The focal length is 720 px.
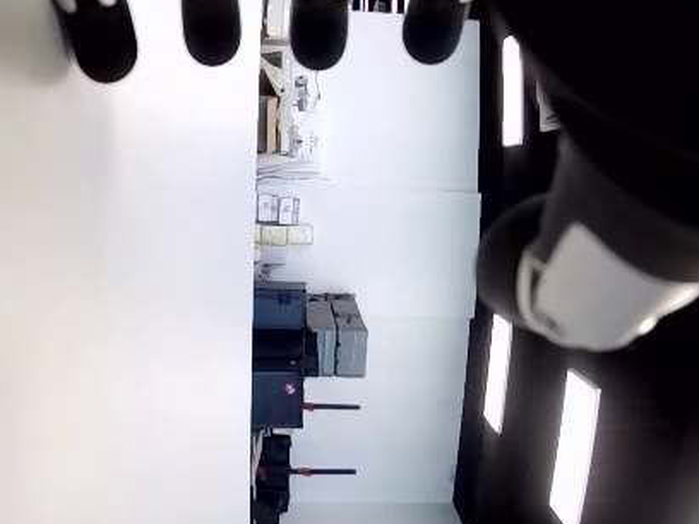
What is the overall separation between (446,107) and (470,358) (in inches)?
57.82

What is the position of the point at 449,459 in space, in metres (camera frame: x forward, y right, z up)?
(4.327, 0.637, -1.230)

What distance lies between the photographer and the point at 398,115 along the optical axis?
152.27 inches

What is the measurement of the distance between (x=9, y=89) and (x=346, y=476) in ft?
14.246

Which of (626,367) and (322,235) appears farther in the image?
(322,235)

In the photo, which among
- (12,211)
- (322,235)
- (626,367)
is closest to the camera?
(12,211)

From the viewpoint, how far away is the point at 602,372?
3.200 m

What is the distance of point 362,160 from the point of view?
153.47 inches

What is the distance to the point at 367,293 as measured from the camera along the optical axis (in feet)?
13.239

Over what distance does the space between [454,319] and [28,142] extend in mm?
4074

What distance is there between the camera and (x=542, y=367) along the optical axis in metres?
3.838

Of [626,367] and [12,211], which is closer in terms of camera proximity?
[12,211]

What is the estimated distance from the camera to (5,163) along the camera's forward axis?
0.106m

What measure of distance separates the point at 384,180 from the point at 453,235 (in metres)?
0.506

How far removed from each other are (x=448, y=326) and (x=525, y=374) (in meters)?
0.537

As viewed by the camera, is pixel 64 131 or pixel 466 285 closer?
pixel 64 131

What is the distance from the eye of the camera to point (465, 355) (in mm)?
4166

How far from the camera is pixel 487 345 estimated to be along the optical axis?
417.0cm

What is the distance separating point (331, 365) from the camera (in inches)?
146.72

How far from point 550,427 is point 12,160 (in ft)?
13.078

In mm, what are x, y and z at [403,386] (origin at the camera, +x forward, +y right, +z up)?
(4155, 320, -724)

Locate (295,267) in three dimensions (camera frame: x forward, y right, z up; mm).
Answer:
(3956, -296, -33)

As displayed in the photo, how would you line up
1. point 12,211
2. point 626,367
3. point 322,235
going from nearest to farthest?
point 12,211 < point 626,367 < point 322,235
